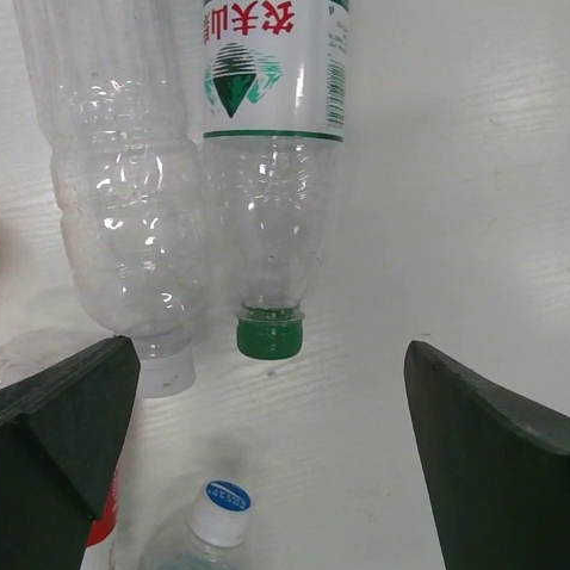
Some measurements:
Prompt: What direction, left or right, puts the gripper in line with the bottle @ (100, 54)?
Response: Left

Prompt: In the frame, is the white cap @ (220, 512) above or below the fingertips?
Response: Below

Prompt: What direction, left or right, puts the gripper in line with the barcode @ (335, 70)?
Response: Right

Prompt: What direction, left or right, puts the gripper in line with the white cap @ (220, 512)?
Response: Left

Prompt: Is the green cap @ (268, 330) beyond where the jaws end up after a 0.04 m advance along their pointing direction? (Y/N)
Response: Y

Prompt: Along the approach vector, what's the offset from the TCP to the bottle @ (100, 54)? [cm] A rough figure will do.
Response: 11 cm

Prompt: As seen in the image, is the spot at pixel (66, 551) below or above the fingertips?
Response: Below

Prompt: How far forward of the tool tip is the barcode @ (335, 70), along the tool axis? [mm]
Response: 123 mm

